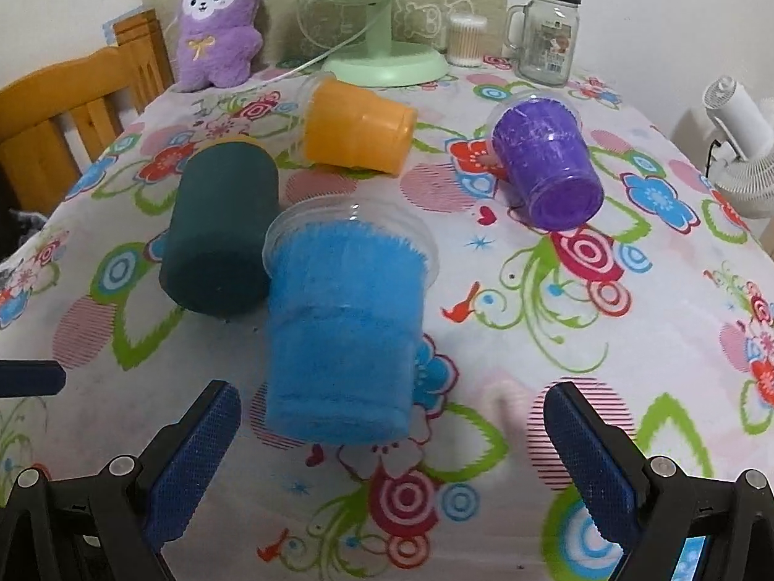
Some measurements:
For the blue cup @ <351, 269> versus the orange cup @ <355, 127> in the camera frame, the vertical direction is down.
If the purple cup @ <533, 132> were picked up and set down at the orange cup @ <355, 127>, it would have traveled across the image to the left.
The side of the image the purple cup @ <533, 132> must move toward to reach the blue cup @ <351, 269> is the left.
Camera depth of the blue cup @ <351, 269> relative to the purple cup @ <533, 132>: closer.
The purple cup @ <533, 132> is the target; the vertical direction the blue cup @ <351, 269> needs to travel in the image is up.
In distance from the camera, the orange cup @ <355, 127> compared with the blue cup @ <351, 269> is farther.
